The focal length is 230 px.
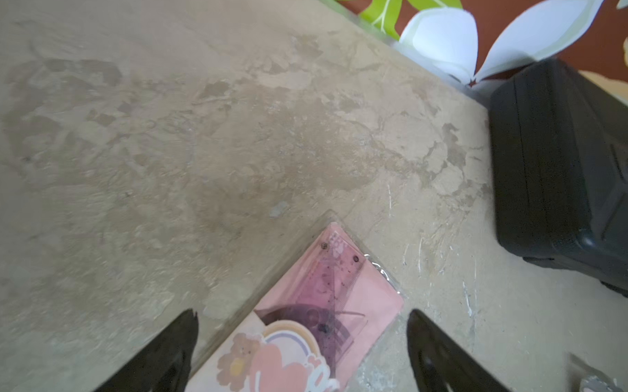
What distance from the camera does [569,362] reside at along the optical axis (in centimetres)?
23.2

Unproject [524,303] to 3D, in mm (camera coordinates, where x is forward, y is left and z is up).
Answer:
(230, -200, -96)

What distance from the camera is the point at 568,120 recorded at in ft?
0.698

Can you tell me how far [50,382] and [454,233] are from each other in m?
0.286

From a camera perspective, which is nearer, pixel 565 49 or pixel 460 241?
pixel 460 241

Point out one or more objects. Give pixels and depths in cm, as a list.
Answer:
- rainbow pouch (363,313): 17.2 cm

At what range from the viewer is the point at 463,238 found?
22.3cm

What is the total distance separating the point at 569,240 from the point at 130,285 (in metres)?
0.304

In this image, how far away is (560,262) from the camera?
0.220m

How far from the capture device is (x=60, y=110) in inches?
5.33

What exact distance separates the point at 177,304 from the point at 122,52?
16.5 cm

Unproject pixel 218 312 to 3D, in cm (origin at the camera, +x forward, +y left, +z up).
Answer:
(14.0, 5.8, -6.6)

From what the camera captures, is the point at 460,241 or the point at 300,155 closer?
the point at 300,155

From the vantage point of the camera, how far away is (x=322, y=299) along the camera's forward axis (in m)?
0.163

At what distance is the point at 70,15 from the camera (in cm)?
15.0

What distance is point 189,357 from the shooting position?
0.290ft

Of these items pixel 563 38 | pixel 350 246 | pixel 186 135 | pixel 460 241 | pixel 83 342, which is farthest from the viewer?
pixel 563 38
